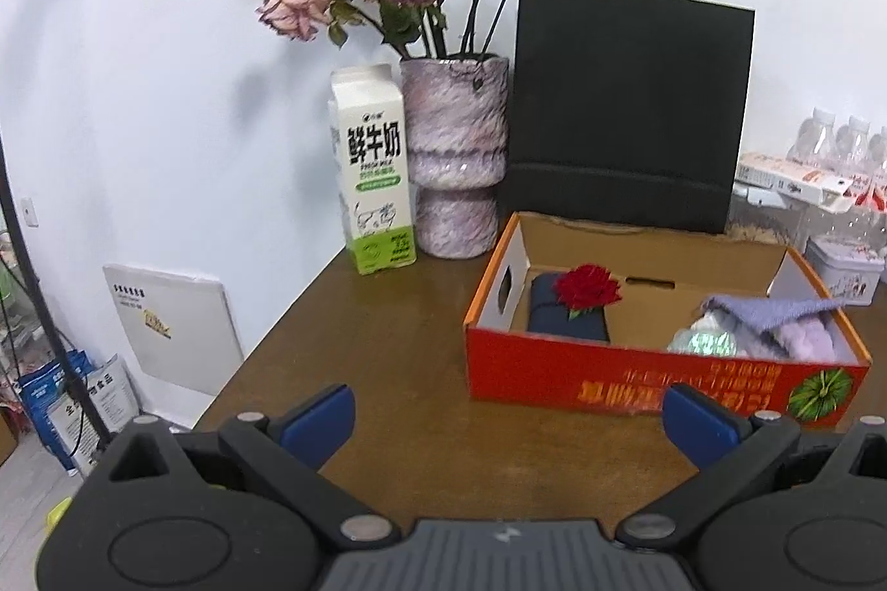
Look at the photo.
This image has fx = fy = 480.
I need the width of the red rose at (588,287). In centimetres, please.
approximately 5.3 cm

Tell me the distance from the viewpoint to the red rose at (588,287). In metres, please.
approximately 0.416 m

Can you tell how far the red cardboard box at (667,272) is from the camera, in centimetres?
approximately 53.4 cm

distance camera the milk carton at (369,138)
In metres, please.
approximately 0.481 m

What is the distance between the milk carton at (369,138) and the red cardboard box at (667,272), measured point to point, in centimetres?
approximately 36.1 cm

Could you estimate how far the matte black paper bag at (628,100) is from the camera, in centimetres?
approximately 47.3 cm

